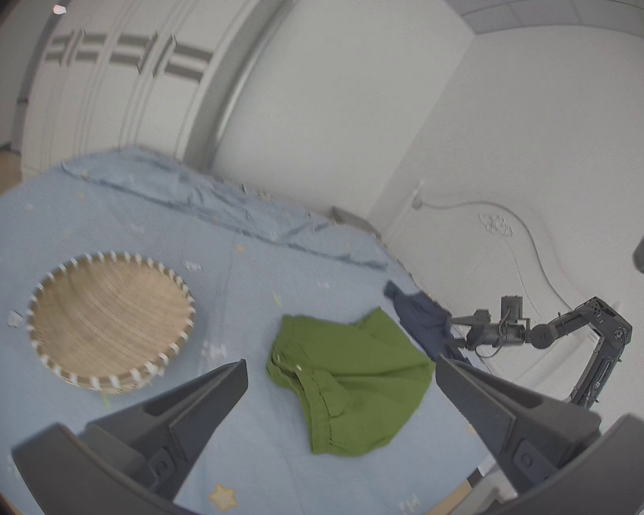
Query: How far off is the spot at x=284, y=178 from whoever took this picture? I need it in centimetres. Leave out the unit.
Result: 172.2
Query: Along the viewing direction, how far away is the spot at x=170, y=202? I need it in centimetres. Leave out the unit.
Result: 65.7
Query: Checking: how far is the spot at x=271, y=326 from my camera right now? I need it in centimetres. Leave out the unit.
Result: 45.8
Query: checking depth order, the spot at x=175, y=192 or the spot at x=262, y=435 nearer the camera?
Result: spot at x=262, y=435
